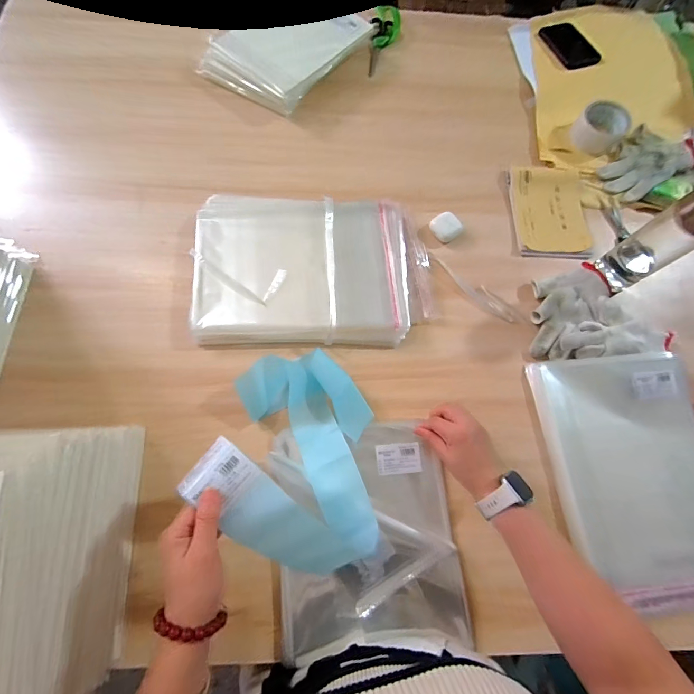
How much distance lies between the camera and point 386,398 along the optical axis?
0.511 meters

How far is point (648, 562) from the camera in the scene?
0.459m

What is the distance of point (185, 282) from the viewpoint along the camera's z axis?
54.9 cm

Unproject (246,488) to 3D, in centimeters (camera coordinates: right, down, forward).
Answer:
(-9.6, 13.6, 33.0)

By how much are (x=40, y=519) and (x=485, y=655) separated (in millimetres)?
503

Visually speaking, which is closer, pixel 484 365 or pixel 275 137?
pixel 484 365

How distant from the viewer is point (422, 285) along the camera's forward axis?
563mm

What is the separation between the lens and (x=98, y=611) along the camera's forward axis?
1.250 feet

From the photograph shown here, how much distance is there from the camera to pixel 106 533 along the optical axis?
39.5 centimetres

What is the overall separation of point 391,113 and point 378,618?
0.879m

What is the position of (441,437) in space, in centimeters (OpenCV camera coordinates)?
(12.1, 11.6, 44.2)

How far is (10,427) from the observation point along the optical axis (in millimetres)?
471

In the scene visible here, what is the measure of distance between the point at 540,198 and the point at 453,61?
14.99 inches

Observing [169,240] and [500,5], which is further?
[500,5]

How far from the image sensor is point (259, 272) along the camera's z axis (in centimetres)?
53.7

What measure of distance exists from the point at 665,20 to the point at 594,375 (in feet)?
2.920

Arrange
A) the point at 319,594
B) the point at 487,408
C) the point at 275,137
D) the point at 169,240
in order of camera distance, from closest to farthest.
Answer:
the point at 319,594
the point at 487,408
the point at 169,240
the point at 275,137

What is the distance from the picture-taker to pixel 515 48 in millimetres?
743

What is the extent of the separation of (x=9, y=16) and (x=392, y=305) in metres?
0.981

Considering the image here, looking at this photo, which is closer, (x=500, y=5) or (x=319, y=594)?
(x=319, y=594)

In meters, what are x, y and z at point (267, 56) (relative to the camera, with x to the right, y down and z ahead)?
(-0.147, -0.539, 0.637)

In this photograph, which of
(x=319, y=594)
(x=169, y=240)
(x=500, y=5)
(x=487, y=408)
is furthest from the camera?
(x=500, y=5)

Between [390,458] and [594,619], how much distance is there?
0.254 meters
